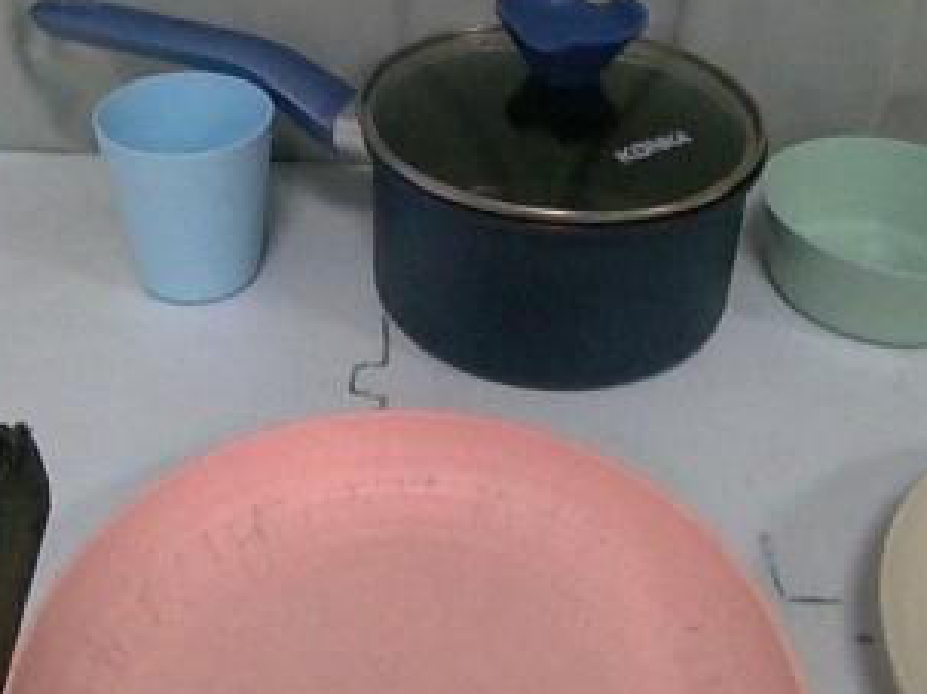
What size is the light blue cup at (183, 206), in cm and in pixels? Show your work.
True size ≈ 10.4 cm
Edge pixels: (183, 71), (183, 301)
Apparent size = 301 - 71 = 230 px
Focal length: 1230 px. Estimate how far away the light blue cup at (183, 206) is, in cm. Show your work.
Distance = focal length × true size / apparent size = 1230 × 10.4 / 230 = 55.6 cm
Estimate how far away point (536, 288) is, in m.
0.475
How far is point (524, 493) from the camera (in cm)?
43.5
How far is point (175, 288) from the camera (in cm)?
54.6
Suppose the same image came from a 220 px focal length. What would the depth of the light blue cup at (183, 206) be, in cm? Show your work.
Distance = focal length × true size / apparent size = 220 × 10.4 / 230 = 9.9 cm
